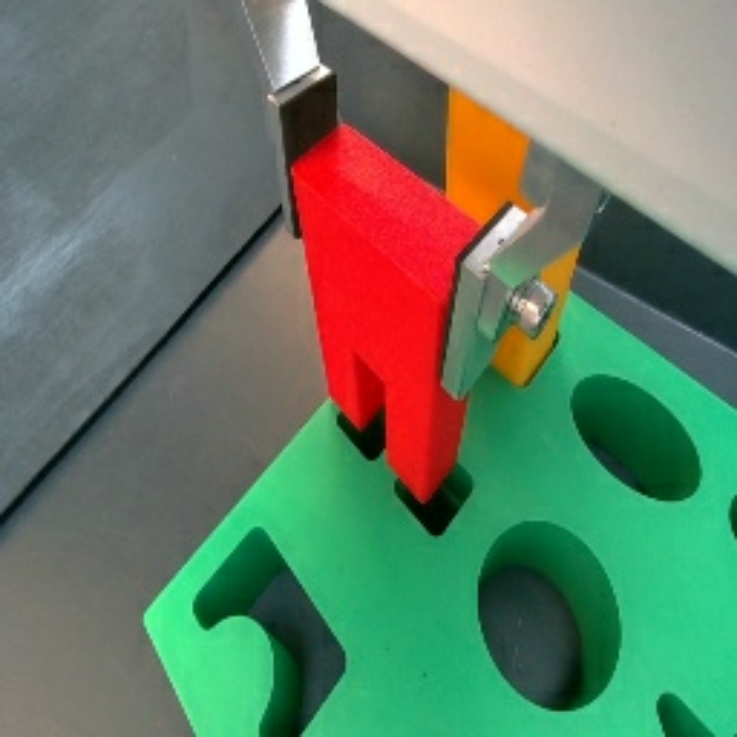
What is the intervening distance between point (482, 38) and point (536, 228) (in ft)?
0.112

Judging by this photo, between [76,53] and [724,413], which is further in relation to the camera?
[76,53]

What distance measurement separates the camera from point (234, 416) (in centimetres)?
28.7

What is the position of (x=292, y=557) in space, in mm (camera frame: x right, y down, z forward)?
(-29, 61, 194)

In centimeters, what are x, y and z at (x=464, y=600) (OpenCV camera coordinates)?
(4.2, 6.9, 17.8)

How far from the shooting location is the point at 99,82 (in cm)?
30.8

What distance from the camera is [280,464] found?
8.40 inches

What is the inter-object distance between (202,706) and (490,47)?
190 mm

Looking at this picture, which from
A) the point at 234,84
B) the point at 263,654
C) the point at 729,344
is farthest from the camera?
the point at 234,84

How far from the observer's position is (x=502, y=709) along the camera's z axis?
0.161 meters

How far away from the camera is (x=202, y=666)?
0.180m

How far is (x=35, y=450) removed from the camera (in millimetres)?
280

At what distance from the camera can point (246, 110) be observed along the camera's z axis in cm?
35.3

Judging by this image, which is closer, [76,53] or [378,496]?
[378,496]

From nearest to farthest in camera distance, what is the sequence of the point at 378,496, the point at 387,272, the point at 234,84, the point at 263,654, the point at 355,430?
the point at 387,272, the point at 263,654, the point at 378,496, the point at 355,430, the point at 234,84

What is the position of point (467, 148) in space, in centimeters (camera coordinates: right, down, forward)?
(3.9, -6.0, 16.4)

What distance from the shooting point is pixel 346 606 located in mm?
183

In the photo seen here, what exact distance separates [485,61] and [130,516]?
0.886 feet

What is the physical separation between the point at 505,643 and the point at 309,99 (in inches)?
7.75

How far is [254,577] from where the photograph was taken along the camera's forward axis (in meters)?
0.223

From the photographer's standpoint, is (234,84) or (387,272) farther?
(234,84)

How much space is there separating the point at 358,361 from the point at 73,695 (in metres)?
0.200

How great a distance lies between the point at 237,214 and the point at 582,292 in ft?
0.826
